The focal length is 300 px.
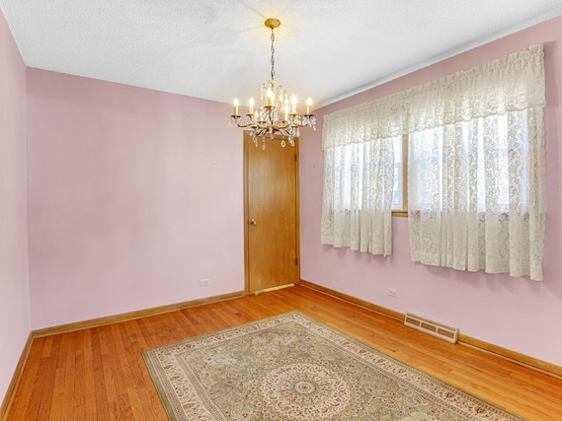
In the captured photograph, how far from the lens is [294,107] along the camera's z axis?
7.23ft

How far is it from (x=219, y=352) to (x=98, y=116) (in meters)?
2.72

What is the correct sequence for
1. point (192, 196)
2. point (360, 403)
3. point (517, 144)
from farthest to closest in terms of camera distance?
point (192, 196), point (517, 144), point (360, 403)

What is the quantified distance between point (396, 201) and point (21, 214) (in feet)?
12.1

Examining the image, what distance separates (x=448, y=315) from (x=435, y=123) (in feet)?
6.01

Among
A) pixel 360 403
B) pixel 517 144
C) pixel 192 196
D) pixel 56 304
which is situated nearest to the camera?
pixel 360 403

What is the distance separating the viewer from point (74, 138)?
3.02 m

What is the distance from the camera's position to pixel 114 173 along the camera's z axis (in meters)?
3.24

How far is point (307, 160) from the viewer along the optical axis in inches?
179

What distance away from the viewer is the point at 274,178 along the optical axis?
4484 mm

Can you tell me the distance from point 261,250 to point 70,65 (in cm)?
307

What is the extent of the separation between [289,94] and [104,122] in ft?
7.09

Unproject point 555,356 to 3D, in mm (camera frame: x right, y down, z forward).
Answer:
(2020, 1079, 2307)

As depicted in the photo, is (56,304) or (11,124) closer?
(11,124)

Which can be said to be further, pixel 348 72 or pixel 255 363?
pixel 348 72

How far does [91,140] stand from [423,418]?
3.72 meters

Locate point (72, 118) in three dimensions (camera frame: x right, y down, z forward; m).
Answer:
(-2.15, -0.95, 3.01)

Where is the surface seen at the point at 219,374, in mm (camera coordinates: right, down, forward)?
(-472, 1254, 2283)

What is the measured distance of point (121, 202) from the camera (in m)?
3.30

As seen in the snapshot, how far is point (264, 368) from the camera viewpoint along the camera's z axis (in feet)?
7.77

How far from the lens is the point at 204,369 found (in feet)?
7.69

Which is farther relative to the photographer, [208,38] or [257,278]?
[257,278]

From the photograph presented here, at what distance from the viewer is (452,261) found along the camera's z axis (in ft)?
9.18
